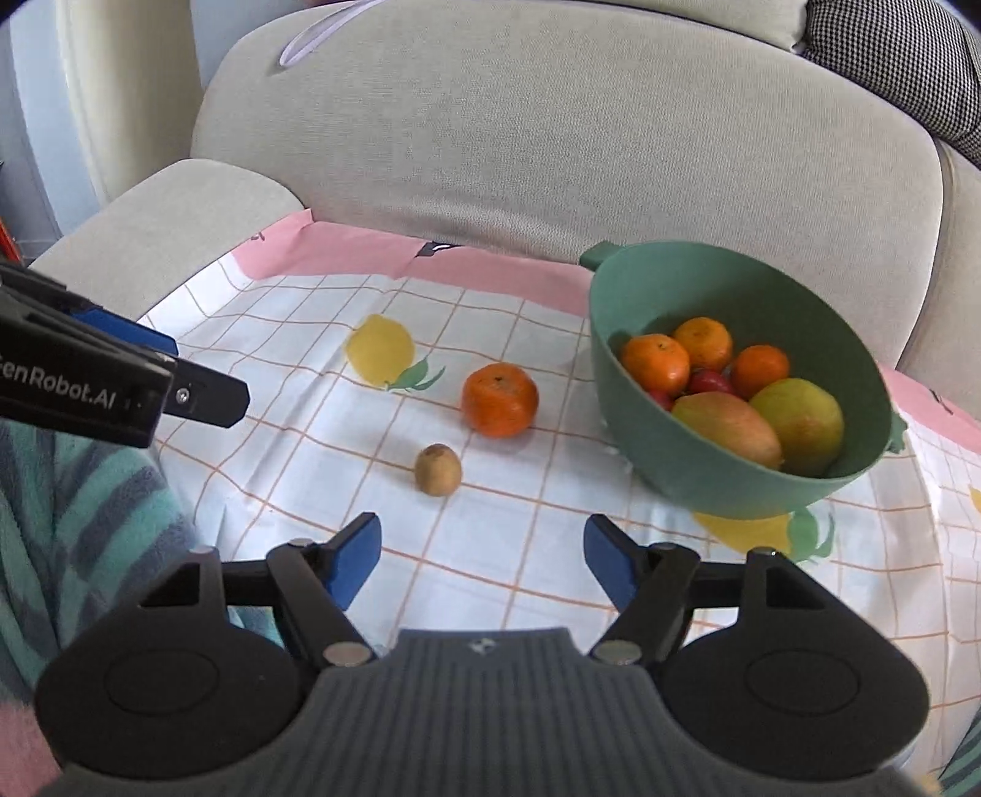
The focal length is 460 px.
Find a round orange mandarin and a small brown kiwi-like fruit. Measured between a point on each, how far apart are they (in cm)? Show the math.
Round orange mandarin: at (499, 400), depth ≈ 25.1 cm
Small brown kiwi-like fruit: at (438, 468), depth ≈ 23.5 cm
Difference across the image ≈ 4.8 cm
Depth difference = 25.1 - 23.5 = 1.6 cm
Straight-line distance = √(difference across the image² + depth difference²) = √(4.8² + 1.6²) = 5.1 cm
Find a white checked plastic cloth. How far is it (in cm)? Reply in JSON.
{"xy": [295, 466], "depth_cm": 25.7}
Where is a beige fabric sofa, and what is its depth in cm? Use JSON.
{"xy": [553, 141], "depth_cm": 38.6}
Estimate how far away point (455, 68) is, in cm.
37.3
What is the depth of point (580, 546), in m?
0.228
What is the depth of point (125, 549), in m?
0.136
